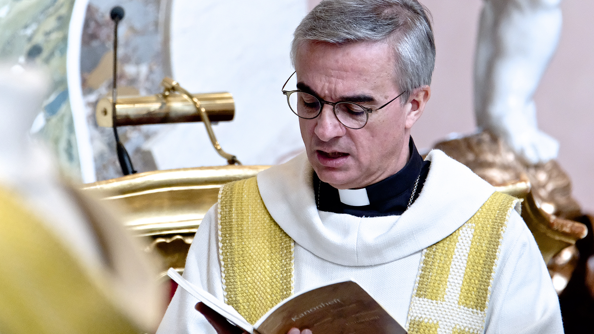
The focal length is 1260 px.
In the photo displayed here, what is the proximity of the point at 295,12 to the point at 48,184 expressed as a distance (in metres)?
8.03

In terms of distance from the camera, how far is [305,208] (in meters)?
3.99

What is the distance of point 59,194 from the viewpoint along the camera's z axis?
3.49 feet

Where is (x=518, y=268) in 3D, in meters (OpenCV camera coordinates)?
(0.65, 0.30, 3.72)

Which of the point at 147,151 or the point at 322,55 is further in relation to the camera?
the point at 147,151

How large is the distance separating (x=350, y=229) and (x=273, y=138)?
529 cm

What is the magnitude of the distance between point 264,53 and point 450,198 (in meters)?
5.07

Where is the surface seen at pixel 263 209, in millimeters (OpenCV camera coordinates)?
(-110, 142, 4187)

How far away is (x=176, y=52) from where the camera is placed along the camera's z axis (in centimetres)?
782

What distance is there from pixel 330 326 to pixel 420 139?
6.40m

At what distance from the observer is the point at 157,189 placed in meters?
4.49

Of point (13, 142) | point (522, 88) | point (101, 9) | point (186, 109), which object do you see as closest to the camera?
point (13, 142)

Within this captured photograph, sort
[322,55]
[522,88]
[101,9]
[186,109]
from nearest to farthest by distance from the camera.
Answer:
[322,55] < [186,109] < [101,9] < [522,88]

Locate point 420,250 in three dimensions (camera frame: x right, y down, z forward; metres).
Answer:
(0.38, 0.26, 3.85)

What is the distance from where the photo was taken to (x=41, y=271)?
3.33 feet

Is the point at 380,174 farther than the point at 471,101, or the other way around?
the point at 471,101

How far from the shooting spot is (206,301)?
9.66 ft

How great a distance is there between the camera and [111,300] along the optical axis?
105 centimetres

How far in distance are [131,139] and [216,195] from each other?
2.97m

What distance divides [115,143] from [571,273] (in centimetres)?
302

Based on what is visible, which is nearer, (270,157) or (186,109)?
(186,109)

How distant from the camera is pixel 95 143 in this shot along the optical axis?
7102mm

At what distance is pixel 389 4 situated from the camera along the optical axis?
3689mm
